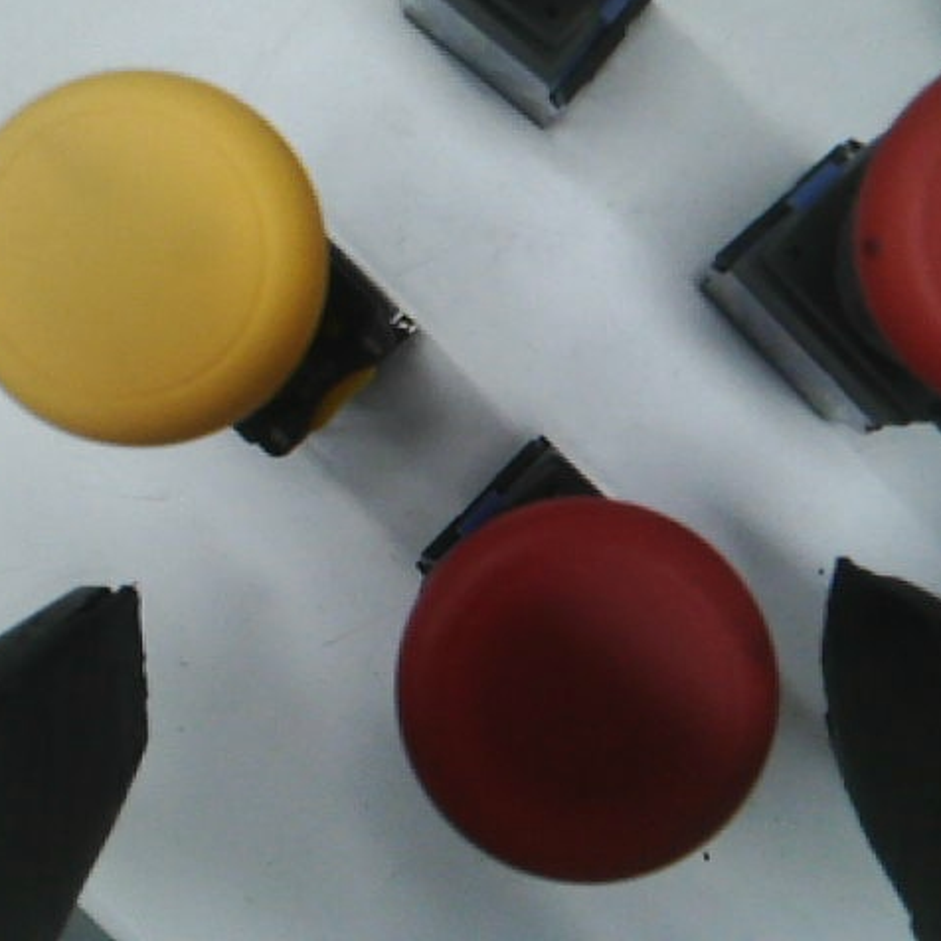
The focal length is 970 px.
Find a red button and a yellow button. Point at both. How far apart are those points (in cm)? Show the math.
Red button: at (588, 684), depth: about 9.7 cm
Yellow button: at (139, 240), depth: about 9.6 cm
Offset across the image: about 6.3 cm
Depth offset = 9.7 - 9.6 = 0.1 cm
Total distance = sqrt(offset across the image^2 + depth offset^2) = sqrt(6.3^2 + 0.1^2) = 6.3 cm
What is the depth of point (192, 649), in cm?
17.3
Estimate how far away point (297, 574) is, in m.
0.173
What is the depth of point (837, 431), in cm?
16.9
